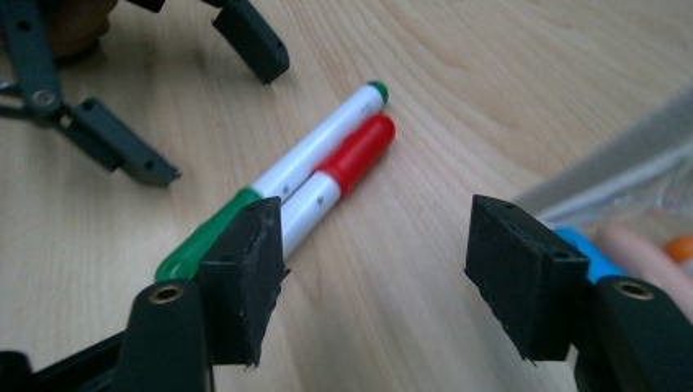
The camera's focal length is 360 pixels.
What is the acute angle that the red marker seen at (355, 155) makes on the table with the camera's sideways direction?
About 55°.
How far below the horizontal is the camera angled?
About 56°.
